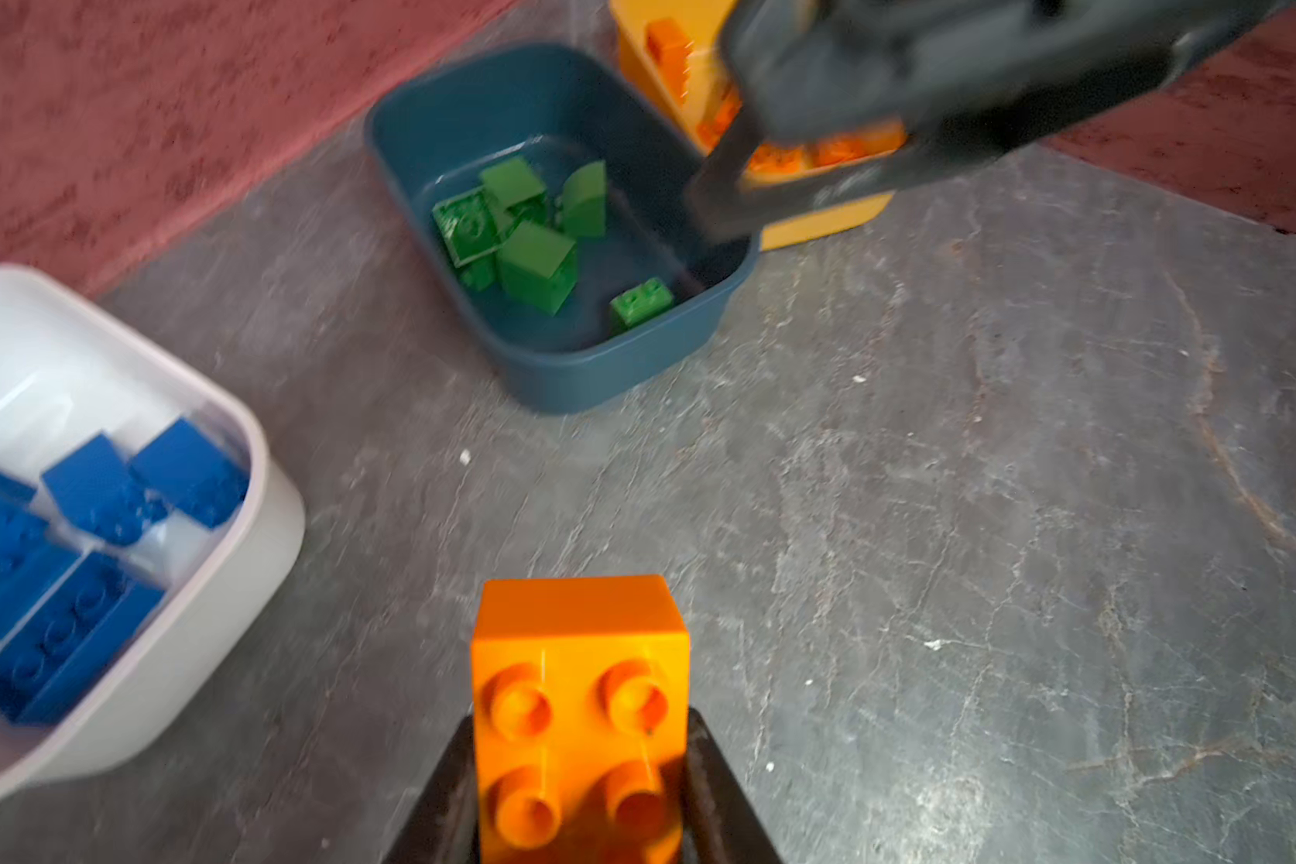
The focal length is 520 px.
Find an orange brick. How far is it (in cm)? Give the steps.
Pixel: (580, 690)
Opposite edges: (475, 744), (685, 744)
Size in pixels = 685 - 475 = 210 px
True size ≈ 3.1 cm
Depth = focal length * true size / size in pixels = 520 * 3.1 / 210 = 7.7 cm
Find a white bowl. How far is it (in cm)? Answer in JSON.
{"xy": [202, 649], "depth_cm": 22.2}
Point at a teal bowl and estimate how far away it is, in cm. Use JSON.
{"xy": [565, 377], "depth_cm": 25.4}
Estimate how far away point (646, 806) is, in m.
0.077
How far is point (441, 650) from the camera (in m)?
0.248
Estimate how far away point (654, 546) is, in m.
0.267
